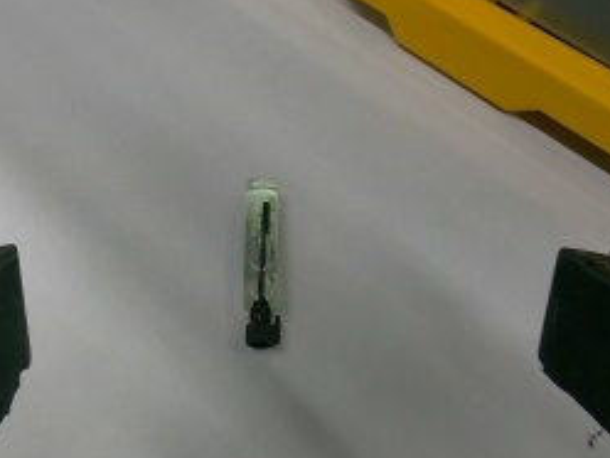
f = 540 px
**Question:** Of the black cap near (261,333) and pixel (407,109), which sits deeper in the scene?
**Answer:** Pixel (407,109).

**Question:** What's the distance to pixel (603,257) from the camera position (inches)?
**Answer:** 4 inches.

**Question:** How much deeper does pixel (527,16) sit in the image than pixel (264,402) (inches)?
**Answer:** 2 inches.

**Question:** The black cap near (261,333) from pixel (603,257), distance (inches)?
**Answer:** 3 inches.

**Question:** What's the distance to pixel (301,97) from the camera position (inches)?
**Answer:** 8 inches.

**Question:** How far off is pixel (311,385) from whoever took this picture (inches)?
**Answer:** 6 inches.

